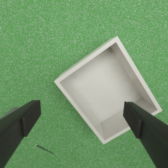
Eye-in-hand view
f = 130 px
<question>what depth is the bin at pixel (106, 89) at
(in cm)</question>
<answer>35.3 centimetres, roughly.</answer>
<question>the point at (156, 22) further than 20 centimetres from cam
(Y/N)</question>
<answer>Y</answer>
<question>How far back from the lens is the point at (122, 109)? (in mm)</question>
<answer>The camera is 367 millimetres from the point at (122, 109).</answer>
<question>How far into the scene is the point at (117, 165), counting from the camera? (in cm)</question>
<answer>42.4 centimetres.</answer>
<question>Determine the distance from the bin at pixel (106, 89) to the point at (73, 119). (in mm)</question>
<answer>Roughly 130 millimetres.</answer>
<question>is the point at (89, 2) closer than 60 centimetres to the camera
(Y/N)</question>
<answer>Y</answer>
